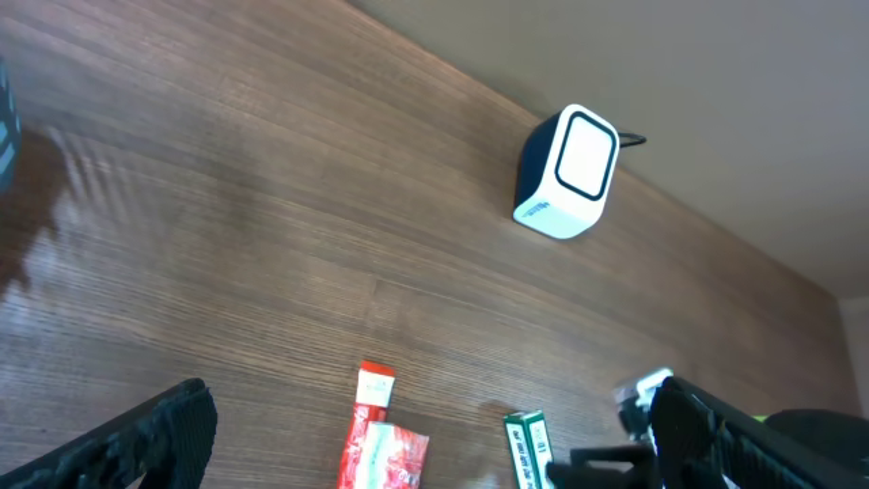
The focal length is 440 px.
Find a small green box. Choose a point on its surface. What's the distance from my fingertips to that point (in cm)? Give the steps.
Where the fingertips would meet: at (431, 401), depth ≈ 9.5 cm
Small green box: at (523, 423), depth ≈ 40.2 cm
Ahead = object depth − fingertip depth = 40.2 − 9.5 = 30.7 cm
Right of the fingertips ≈ 8.1 cm
Down from the fingertips ≈ 12.8 cm
Total distance = √(ahead² + right² + down²) = √(30.7² + 8.1² + 12.8²) = 34.2 cm
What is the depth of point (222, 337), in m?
0.319
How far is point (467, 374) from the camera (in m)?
0.411
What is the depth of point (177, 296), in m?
0.312
